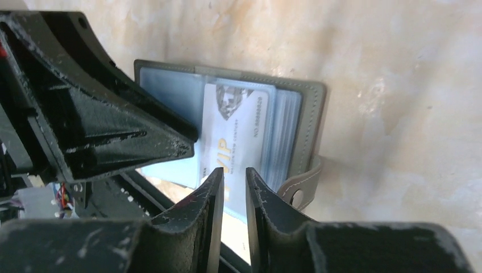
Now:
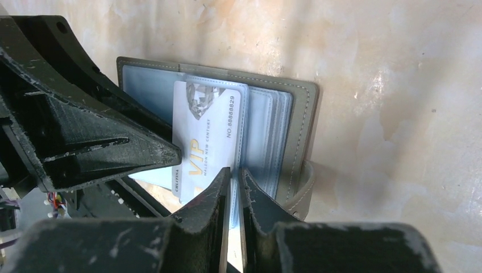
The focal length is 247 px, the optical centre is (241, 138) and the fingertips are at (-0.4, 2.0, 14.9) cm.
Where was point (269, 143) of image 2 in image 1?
[279, 139]
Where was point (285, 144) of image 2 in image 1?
[294, 139]
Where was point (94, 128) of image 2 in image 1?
[114, 121]
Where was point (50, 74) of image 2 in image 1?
[75, 69]
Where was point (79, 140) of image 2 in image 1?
[98, 133]
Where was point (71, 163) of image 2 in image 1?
[88, 155]
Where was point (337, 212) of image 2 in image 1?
[342, 203]
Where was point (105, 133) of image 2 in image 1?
[124, 127]
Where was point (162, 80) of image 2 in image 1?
[180, 81]
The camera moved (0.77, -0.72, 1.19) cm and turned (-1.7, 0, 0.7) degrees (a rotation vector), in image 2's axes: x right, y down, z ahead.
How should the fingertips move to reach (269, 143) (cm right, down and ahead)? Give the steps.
Same point in image 1: (279, 139)
Lens distortion: small
With the camera's turn undone = (279, 139) rotated by (1.7, 0, -0.7) degrees = (279, 131)
Disparity in y = 131 - 143 = -12 px
Pixels from centre = 131 - 138 = -7 px
Depth = (focal length × move down - pixels from centre × move ahead) / disparity = (247 × (-0.72) - (-7) × 1.19) / (-12) = (-177.84 - (-8.33)) / (-12) = -169.51 / (-12) = 14.1 cm
Right of the camera = (x - centre x) × depth / focal length = (269 - 241) × 14.1 / 247 = 1.6 cm
Down from the camera = (y - centre y) × depth / focal length = (143 - 138) × 14.1 / 247 = 0.3 cm
Offset = (right, down, depth) - fingertips = (1.6, 0.3, 14.1) - (-0.4, 2.0, 14.9) = (2.0, -1.7, -0.8) cm
Between the fingers? maybe
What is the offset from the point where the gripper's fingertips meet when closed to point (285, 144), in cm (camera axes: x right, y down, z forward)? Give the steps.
Same point in image 1: (294, 139)
Lens distortion: small
With the camera's turn undone = (294, 139) rotated by (1.7, 0, -0.7) degrees = (294, 131)
Disparity in y = 131 - 144 = -13 px
Pixels from centre = 131 - 138 = -7 px
Depth = (focal length × move down - pixels from centre × move ahead) / disparity = (247 × (-0.72) - (-7) × 1.19) / (-13) = (-177.84 - (-8.33)) / (-13) = -169.51 / (-13) = 13.0 cm
Right of the camera = (x - centre x) × depth / focal length = (285 - 241) × 13.0 / 247 = 2.3 cm
Down from the camera = (y - centre y) × depth / focal length = (144 - 138) × 13.0 / 247 = 0.3 cm
Offset = (right, down, depth) - fingertips = (2.3, 0.3, 13.0) - (-0.4, 2.0, 14.9) = (2.7, -1.7, -1.9) cm
Between the fingers? no
